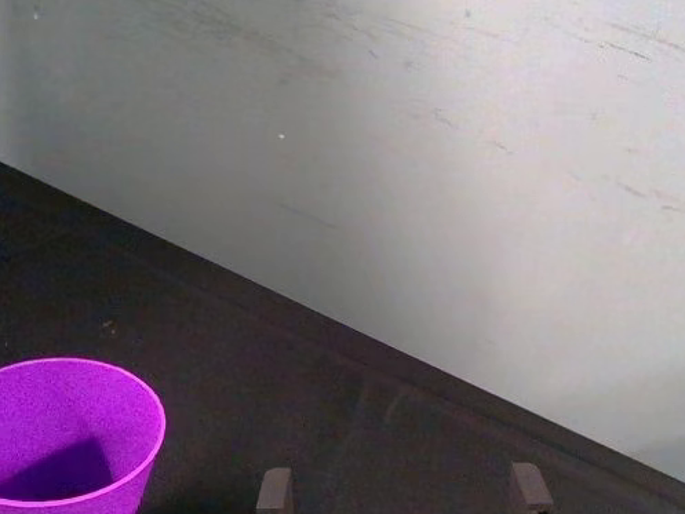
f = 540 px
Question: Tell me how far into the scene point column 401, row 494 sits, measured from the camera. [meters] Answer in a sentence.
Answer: The distance from the camera to point column 401, row 494 comes out to 0.303 meters.

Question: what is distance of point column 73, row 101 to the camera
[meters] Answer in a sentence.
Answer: Point column 73, row 101 appears at a camera distance of 0.833 meters.

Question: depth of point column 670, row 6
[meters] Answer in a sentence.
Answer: The z-distance from the camera to point column 670, row 6 is 0.537 meters.

